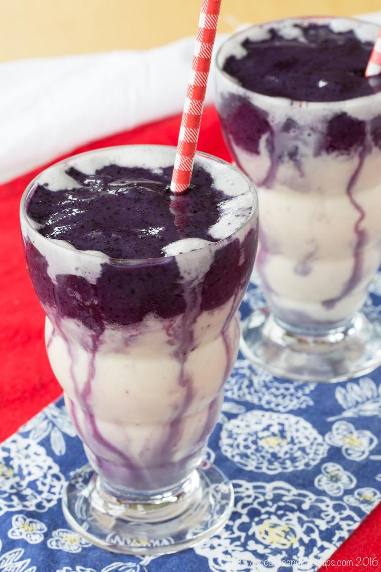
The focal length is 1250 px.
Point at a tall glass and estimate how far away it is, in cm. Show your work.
Position in the image: (143, 366)
Endpoints: (135, 145), (149, 551)
Span in the image = √((149 − 135)² + (551 − 145)²) = 406 px
Real span ≈ 16.3 cm
Distance = focal length × real span ÷ span in the image = 1250 × 16.3 ÷ 406 = 50.2 cm
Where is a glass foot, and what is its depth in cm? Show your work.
Position in the image: (148, 513)
Endpoints: (64, 514), (230, 511)
Span in the image = √((230 − 64)² + (514 − 511)²) = 166 px
Real span ≈ 7.3 cm
Distance = focal length × real span ÷ span in the image = 1250 × 7.3 ÷ 166 = 55.0 cm
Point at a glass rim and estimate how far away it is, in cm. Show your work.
Position in the image: (144, 260)
Endpoints: (21, 217), (257, 204)
Span in the image = √((257 − 21)² + (217 − 204)²) = 236 px
Real span ≈ 8.9 cm
Distance = focal length × real span ÷ span in the image = 1250 × 8.9 ÷ 236 = 47.1 cm
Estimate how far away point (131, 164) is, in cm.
52.6
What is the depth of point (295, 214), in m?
0.616
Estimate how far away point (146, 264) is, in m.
0.458
